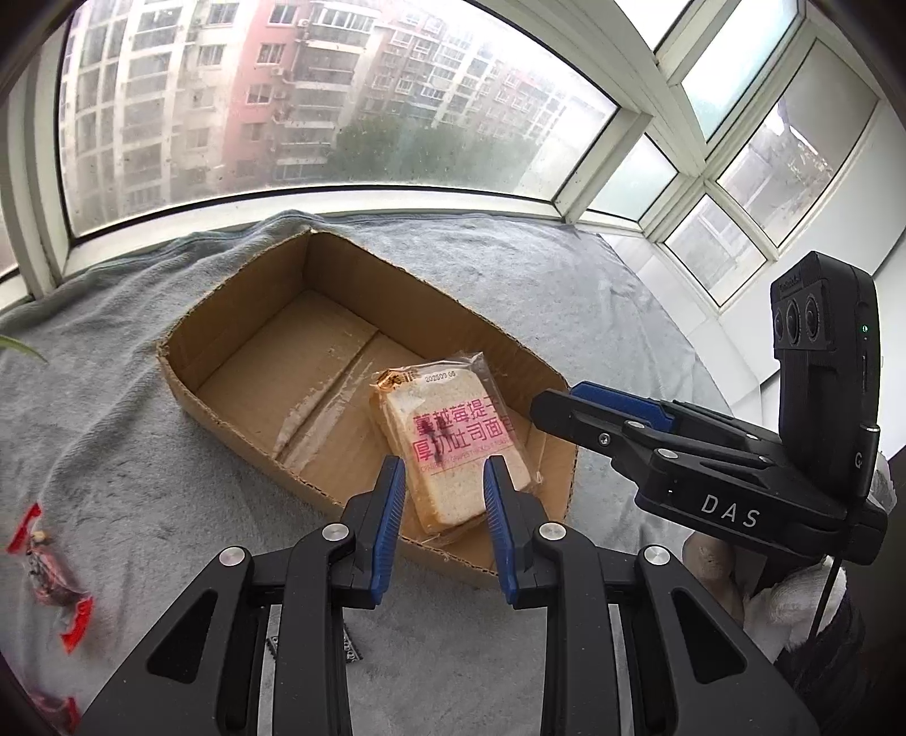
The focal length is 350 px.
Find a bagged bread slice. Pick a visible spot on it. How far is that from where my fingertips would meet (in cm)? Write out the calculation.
Where the fingertips would meet: pixel (445, 467), depth ≈ 13.1 cm
Bagged bread slice: pixel (439, 418), depth ≈ 21.9 cm
Forward = object depth − fingertip depth = 21.9 − 13.1 = 8.8 cm
Right of the fingertips ≈ -0.4 cm
Down from the fingertips ≈ -0.9 cm
Distance = √(forward² + right² + down²) = √(8.8² + (-0.4)² + (-0.9)²) = 8.9 cm
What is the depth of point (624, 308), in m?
0.558
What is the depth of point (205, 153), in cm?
22.3
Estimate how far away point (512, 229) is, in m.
0.537
